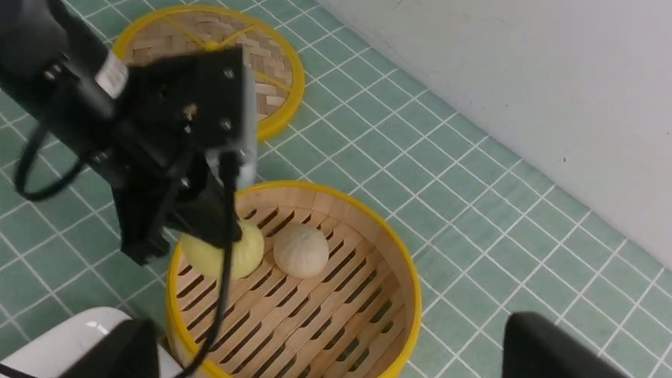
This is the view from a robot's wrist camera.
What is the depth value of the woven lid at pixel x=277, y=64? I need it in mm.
About 835 millimeters from the camera.
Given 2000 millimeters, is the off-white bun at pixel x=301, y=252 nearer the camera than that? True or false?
true
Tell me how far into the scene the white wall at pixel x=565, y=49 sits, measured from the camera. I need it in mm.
About 745 millimeters from the camera.
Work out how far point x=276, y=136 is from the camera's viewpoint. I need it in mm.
Roughly 795 millimeters from the viewpoint.
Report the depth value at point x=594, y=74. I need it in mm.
Roughly 736 millimeters.
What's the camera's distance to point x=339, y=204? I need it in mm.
It's roughly 687 millimeters from the lens.
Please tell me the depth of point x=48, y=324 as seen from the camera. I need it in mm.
Estimated at 605 millimeters.
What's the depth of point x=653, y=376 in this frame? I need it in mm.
The camera is 703 millimeters from point x=653, y=376.
